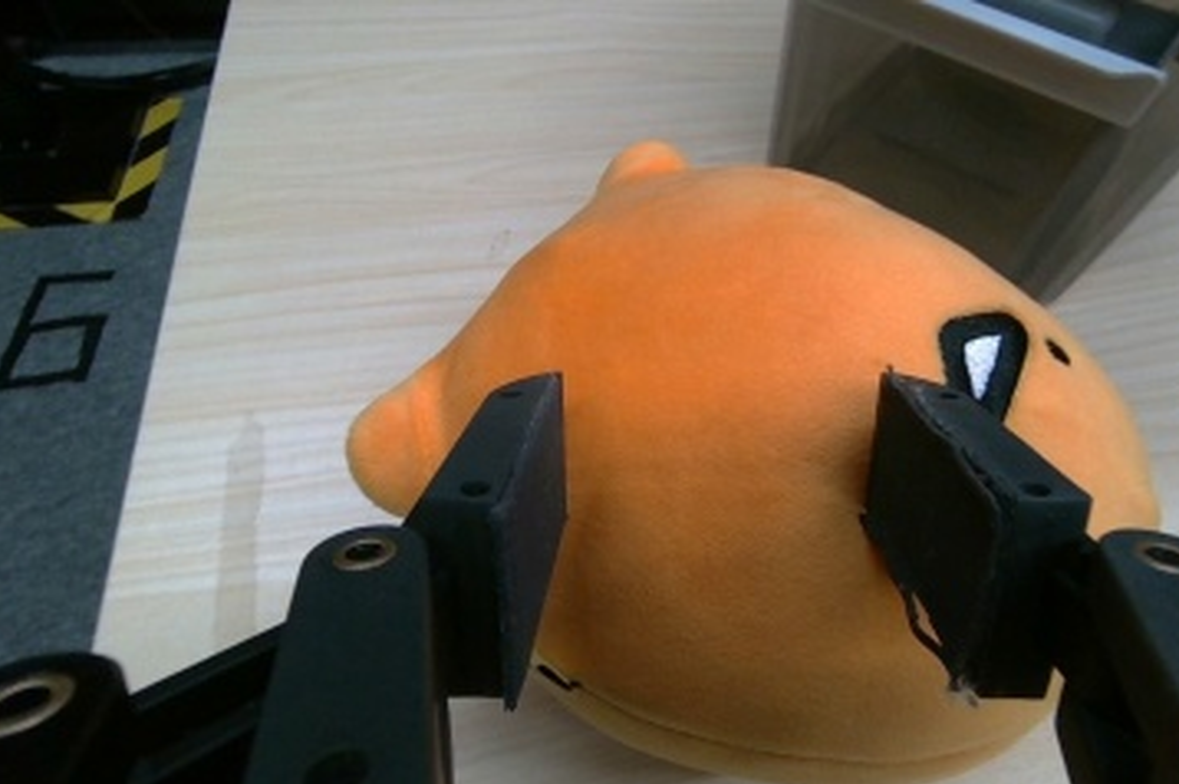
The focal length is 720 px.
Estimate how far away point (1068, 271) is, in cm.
25.7
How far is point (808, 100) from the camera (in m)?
0.26
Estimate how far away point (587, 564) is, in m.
0.11
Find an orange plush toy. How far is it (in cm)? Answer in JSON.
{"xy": [722, 304], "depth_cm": 10.4}
